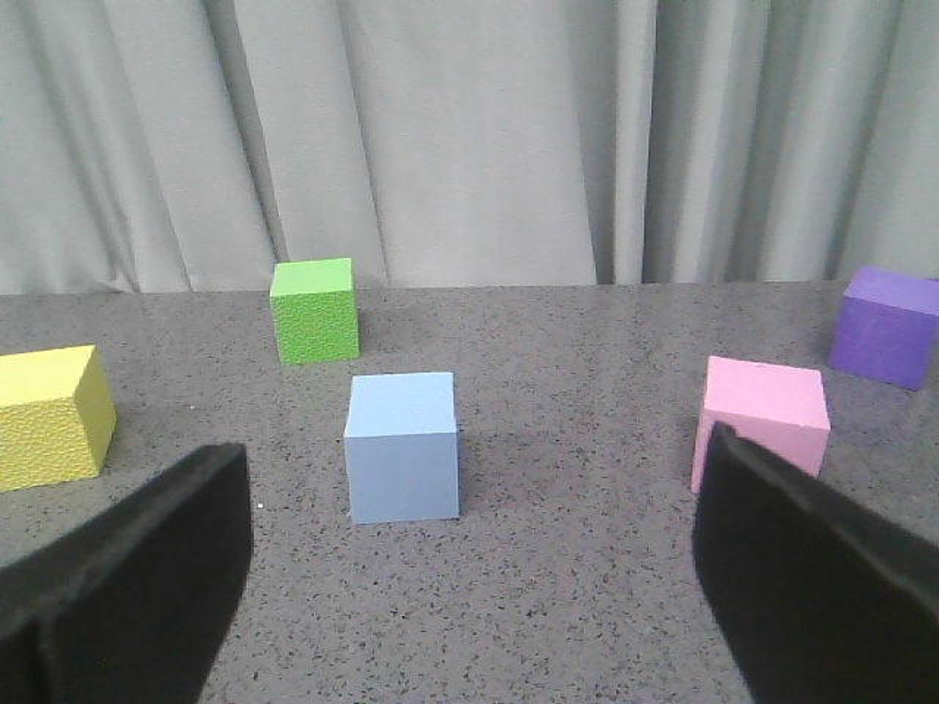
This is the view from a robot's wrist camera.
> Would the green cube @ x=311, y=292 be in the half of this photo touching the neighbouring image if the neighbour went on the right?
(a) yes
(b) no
(b) no
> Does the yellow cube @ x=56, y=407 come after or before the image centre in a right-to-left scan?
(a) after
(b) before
(a) after
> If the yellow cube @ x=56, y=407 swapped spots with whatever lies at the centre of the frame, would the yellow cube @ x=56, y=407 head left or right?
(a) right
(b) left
(a) right
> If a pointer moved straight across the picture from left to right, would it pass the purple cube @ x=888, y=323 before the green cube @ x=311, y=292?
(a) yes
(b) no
(b) no
